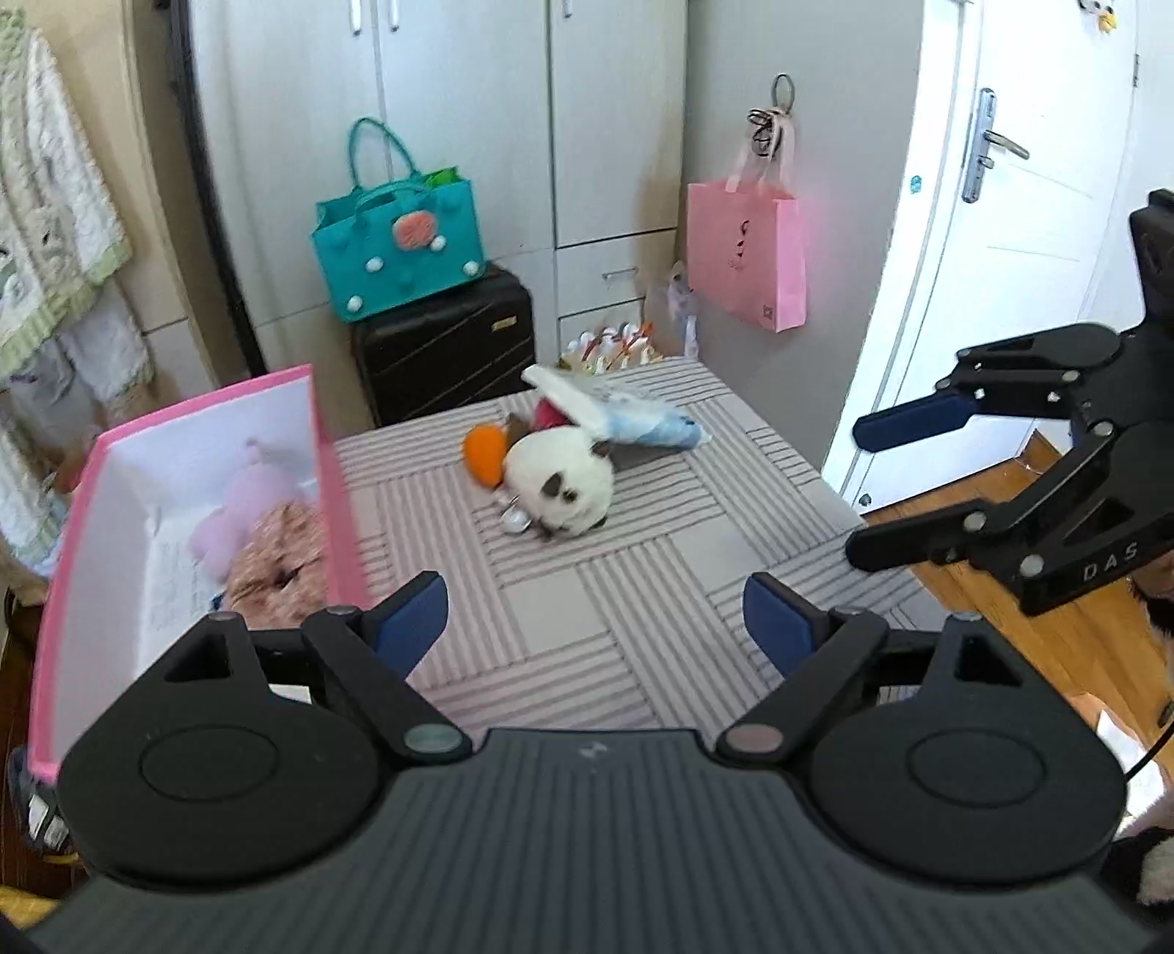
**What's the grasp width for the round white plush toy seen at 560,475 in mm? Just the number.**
72

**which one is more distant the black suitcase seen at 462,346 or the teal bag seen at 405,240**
black suitcase

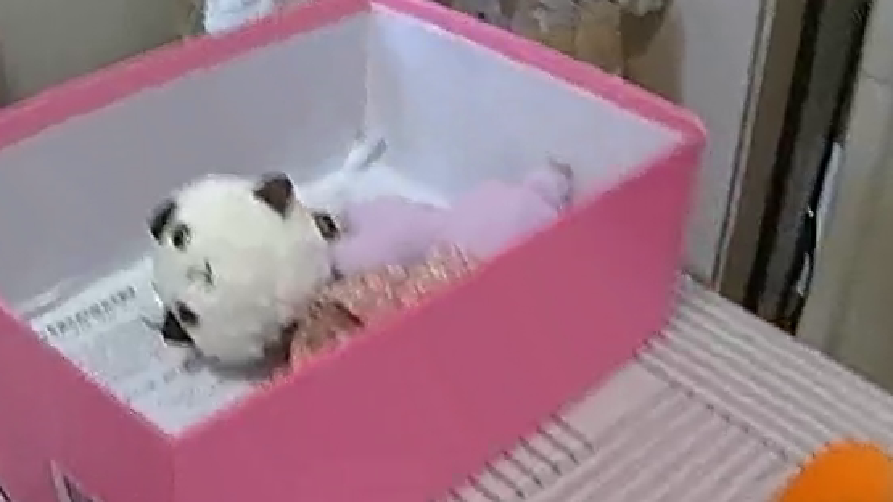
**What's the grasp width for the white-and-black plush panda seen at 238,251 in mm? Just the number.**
73

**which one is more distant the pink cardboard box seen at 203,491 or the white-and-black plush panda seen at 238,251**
white-and-black plush panda

